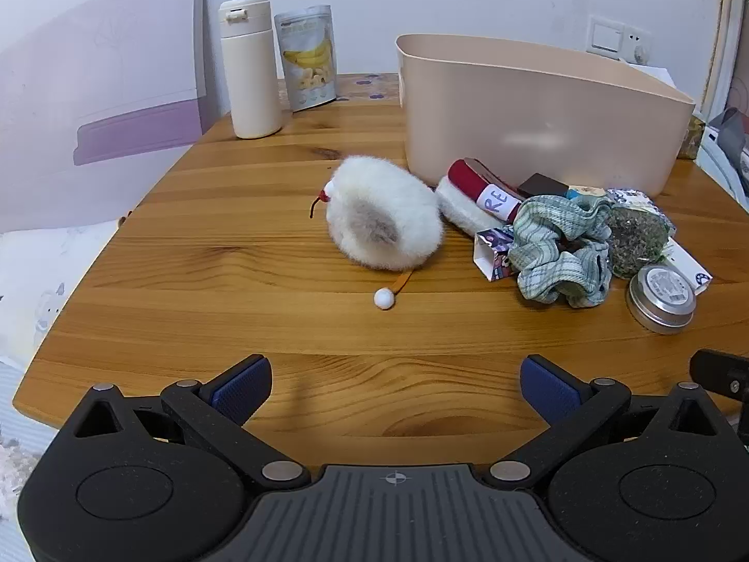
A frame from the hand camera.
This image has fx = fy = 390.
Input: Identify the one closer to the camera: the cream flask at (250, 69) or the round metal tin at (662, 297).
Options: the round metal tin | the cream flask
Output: the round metal tin
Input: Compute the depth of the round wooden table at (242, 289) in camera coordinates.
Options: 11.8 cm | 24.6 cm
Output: 24.6 cm
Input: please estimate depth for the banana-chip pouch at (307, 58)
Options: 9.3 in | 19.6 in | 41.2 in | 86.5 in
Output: 19.6 in
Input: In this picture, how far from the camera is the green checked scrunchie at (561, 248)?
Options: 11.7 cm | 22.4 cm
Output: 22.4 cm
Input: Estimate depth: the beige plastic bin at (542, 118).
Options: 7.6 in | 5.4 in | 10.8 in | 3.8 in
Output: 10.8 in
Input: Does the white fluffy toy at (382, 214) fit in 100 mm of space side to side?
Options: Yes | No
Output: Yes
